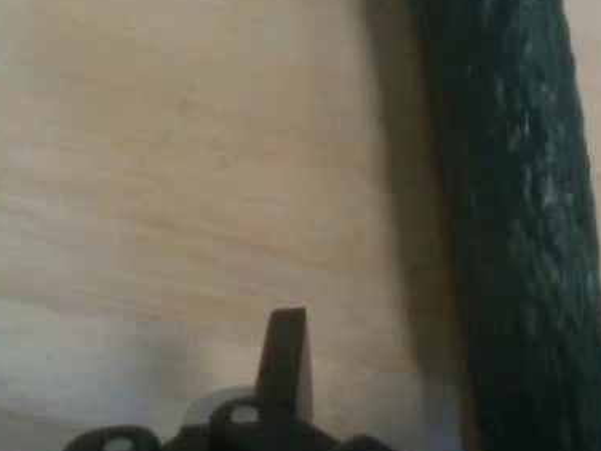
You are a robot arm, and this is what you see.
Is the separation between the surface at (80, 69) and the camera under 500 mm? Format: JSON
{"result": true}

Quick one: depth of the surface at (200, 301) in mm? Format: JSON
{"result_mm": 236}

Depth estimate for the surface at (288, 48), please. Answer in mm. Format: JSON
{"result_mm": 251}

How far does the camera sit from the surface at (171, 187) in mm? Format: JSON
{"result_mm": 239}

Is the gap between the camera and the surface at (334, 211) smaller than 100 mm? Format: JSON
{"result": false}

